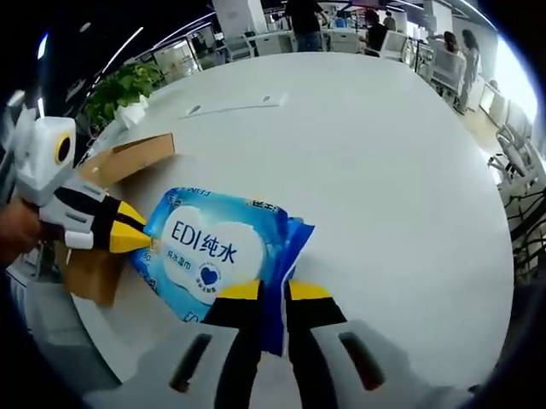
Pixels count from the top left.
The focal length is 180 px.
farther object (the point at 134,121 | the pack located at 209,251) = the point at 134,121
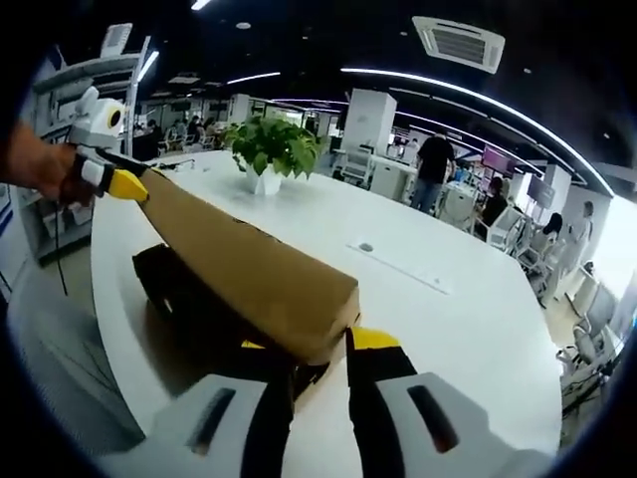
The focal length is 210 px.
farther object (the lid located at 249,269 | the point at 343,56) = the point at 343,56
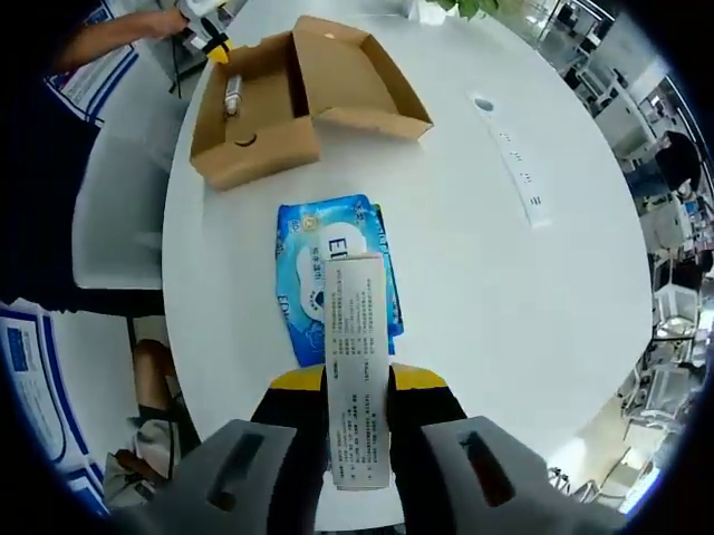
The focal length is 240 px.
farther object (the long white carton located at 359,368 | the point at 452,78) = the point at 452,78
